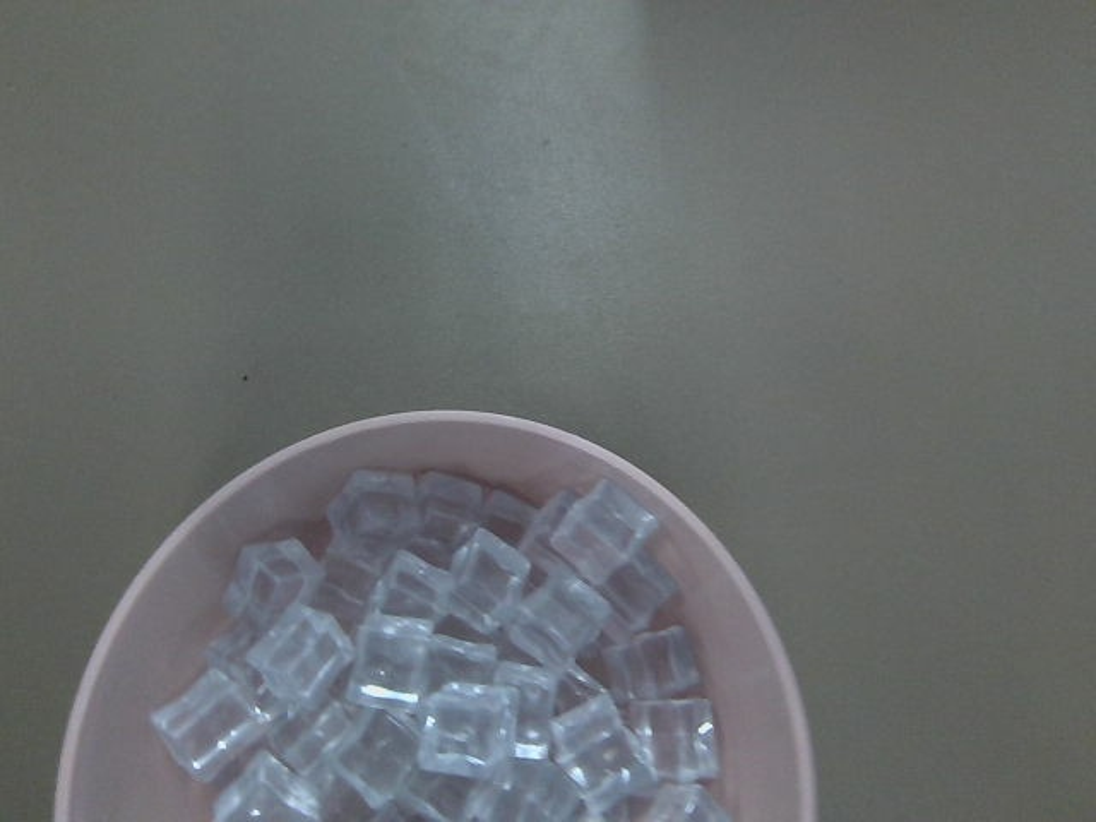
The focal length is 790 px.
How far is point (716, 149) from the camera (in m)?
0.373
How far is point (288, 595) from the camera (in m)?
0.248
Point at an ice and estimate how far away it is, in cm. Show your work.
Location: (466, 718)
Edges: (422, 726), (513, 733)
Span in pixels = sqrt((513 - 422)^2 + (733 - 726)^2) = 91 px
Actual span ≈ 2.7 cm
Depth = focal length * actual span / span in pixels = 790 * 2.7 / 91 = 23.4 cm
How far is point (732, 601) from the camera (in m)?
0.233
